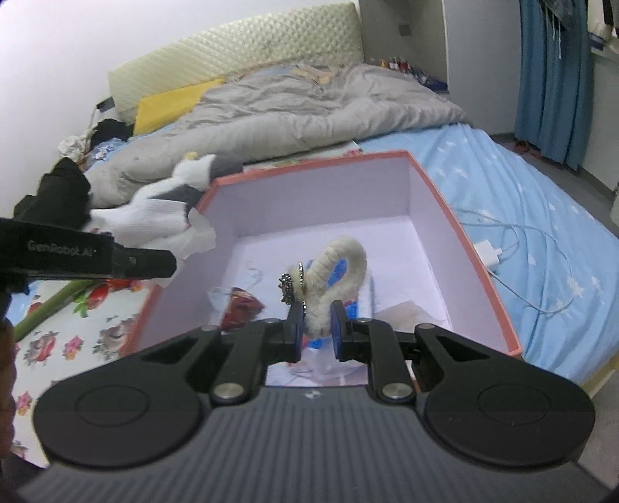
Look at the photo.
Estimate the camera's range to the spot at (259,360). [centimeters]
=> 7.1 centimeters.
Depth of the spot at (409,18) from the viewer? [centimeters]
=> 156.1 centimeters.
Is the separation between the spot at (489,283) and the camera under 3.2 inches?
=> No.
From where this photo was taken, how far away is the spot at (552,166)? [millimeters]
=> 1537 millimeters.
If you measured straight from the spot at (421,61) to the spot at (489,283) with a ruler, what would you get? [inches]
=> 82.4 inches.
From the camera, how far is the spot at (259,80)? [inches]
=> 41.4 inches.
